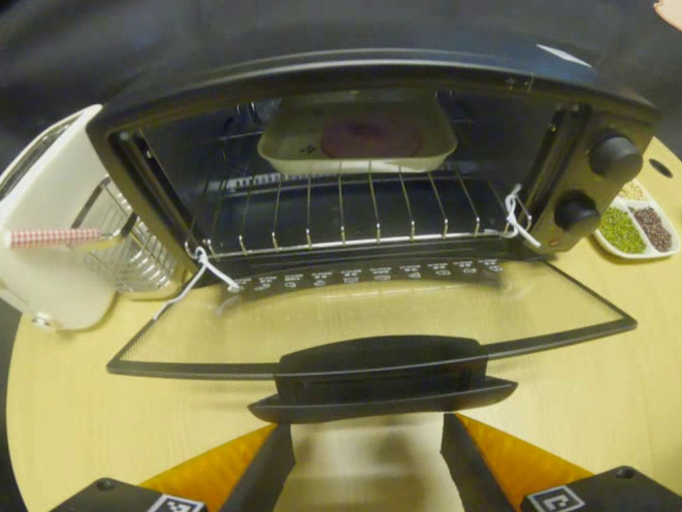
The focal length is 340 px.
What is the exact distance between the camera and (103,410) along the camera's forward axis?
0.21m

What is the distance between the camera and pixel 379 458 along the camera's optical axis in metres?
0.18

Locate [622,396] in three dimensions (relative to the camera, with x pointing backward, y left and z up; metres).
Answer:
(-0.175, -0.236, -0.129)

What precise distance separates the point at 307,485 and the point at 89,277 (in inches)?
11.62

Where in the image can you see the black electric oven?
(371, 108)

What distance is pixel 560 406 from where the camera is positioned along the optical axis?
0.606ft

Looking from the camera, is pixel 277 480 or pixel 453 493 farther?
pixel 453 493

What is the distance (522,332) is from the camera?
21.7 centimetres

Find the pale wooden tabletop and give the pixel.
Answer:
(676, 333)

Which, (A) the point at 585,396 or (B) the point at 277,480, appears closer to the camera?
(B) the point at 277,480

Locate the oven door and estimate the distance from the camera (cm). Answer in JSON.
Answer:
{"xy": [371, 319], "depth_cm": 24.4}

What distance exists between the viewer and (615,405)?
0.567 ft

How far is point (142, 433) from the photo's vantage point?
200mm

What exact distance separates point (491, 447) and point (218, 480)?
0.11 m

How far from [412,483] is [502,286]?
7.37 inches

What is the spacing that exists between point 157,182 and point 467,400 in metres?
0.22

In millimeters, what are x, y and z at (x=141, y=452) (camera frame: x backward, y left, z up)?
(-189, 170, -179)

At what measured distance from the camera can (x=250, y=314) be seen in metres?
0.26

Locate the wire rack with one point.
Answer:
(357, 211)

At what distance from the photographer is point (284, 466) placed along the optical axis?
0.12 meters

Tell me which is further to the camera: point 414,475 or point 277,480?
point 414,475
